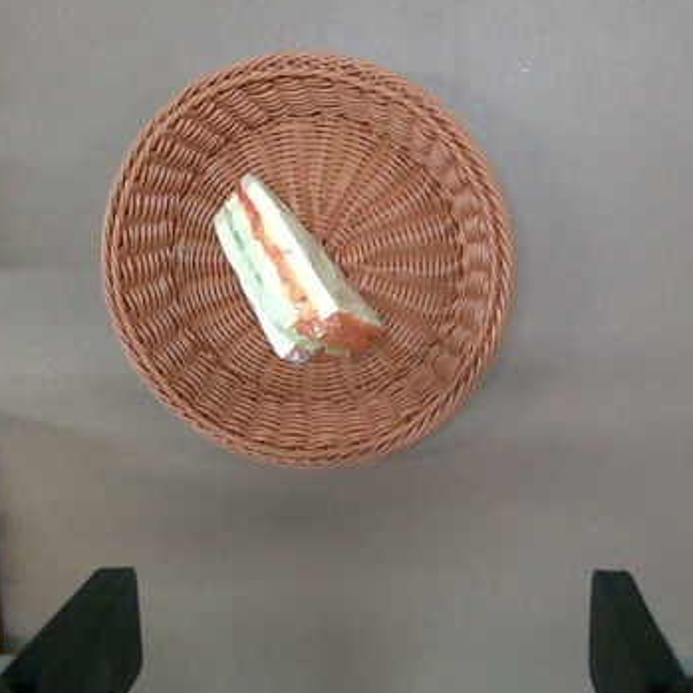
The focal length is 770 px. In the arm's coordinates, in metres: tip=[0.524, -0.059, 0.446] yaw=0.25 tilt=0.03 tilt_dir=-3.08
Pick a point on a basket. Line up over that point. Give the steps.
Basket: at (443, 247)
Spot straight below the gripper: (427, 314)
Gap right in the picture ≈ 0.013 m
Gap up in the picture ≈ 0.051 m
Picture right, in the arm's axes = (cos(yaw), sin(yaw)) = (cos(0.25), sin(0.25)) = (0.969, 0.247)
Picture up, in the arm's axes = (-sin(yaw), cos(yaw)) = (-0.247, 0.969)
Move = gap right * picture right + gap up * picture up = 0.013 * (0.969, 0.247) + 0.051 * (-0.247, 0.969) = (0.000, 0.053) m
New position = tip + move = (0.524, -0.059) + (0.000, 0.053) = (0.524, -0.006) m
Length of the move = sqrt(0.000^2 + 0.053^2) = 0.053 m
Lined up already (within 0.02 m)? 0.053 >= 0.02, so no
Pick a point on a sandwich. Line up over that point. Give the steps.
Sandwich: at (292, 271)
Spot straight below the gripper: (427, 314)
Gap right in the picture ≈ -0.084 m
Gap up in the picture ≈ 0.040 m
Picture right, in the arm's axes = (cos(yaw), sin(yaw)) = (cos(0.25), sin(0.25)) = (0.969, 0.247)
Picture up, in the arm's axes = (-sin(yaw), cos(yaw)) = (-0.247, 0.969)
Move = gap right * picture right + gap up * picture up = -0.084 * (0.969, 0.247) + 0.040 * (-0.247, 0.969) = (-0.091, 0.018) m
New position = tip + move = (0.524, -0.059) + (-0.091, 0.018) = (0.433, -0.041) m
Length of the move = sqrt((-0.091)^2 + 0.018^2) = 0.093 m
Lined up already (within 0.02 m)? 0.093 >= 0.02, so no
